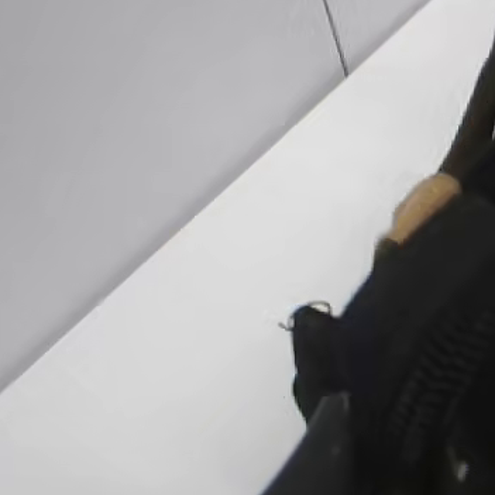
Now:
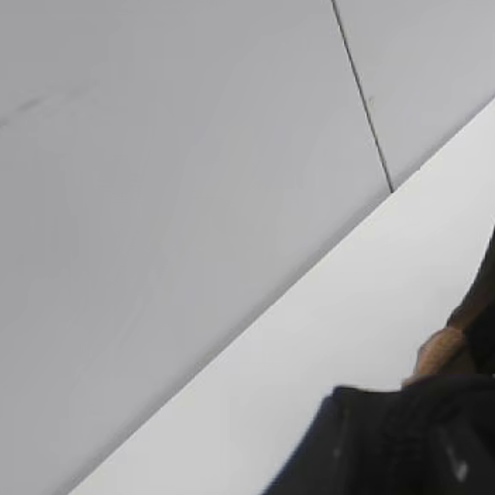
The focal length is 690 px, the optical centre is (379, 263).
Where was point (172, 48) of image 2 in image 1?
out of view
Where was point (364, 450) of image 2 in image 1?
on the gripper
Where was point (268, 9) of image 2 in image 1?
out of view
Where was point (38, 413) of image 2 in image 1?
out of view
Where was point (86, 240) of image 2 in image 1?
out of view
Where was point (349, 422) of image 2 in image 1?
on the gripper
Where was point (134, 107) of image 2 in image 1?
out of view
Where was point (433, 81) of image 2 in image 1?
out of view
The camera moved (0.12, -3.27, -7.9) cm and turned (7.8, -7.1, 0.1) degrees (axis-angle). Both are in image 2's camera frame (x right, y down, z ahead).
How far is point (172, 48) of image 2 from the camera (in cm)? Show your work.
In image 1: out of view, so can't triangulate
Depth ≈ 43.2 cm
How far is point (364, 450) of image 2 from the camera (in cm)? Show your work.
In image 1: it moves with the camera, so can't triangulate
Depth ≈ 10.3 cm
